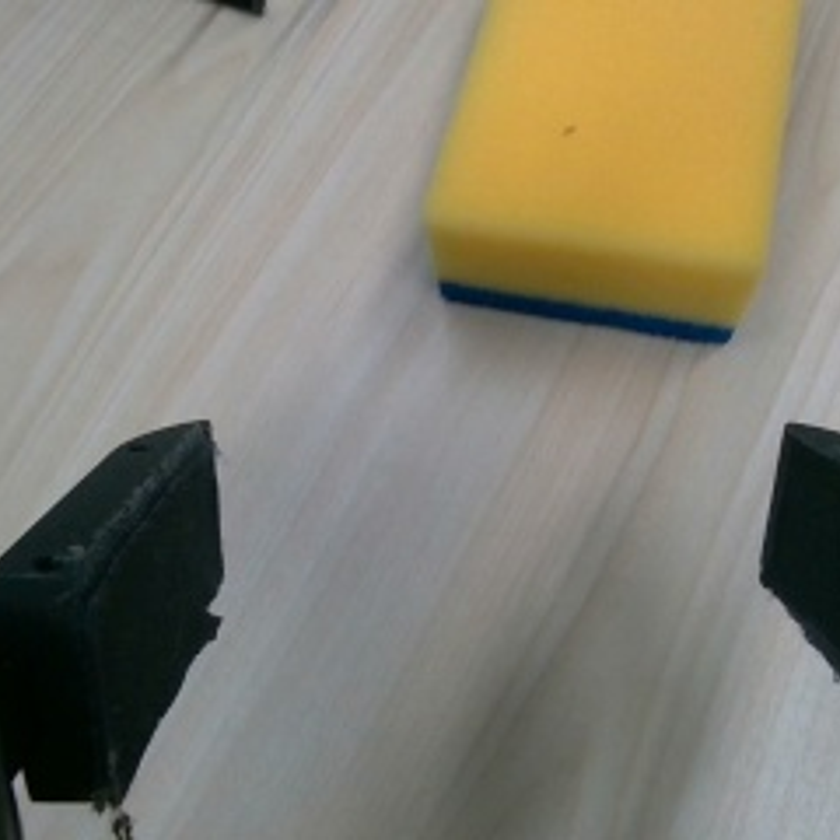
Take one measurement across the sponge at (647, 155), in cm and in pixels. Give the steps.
Physical span ≈ 6.7 cm
Opposite edges: (454, 125), (775, 175)
Apparent span = √((775 - 454)² + (175 - 125)²) = 325 px
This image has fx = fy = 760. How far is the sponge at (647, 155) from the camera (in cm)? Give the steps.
Distance from the camera = focal length × physical span / apparent span = 760 × 6.7 / 325 = 15.7 cm
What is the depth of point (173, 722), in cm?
16.3
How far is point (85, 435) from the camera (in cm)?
19.1
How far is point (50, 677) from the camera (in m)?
0.07
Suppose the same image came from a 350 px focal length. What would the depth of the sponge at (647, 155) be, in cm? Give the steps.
Distance from the camera = focal length × physical span / apparent span = 350 × 6.7 / 325 = 7.2 cm
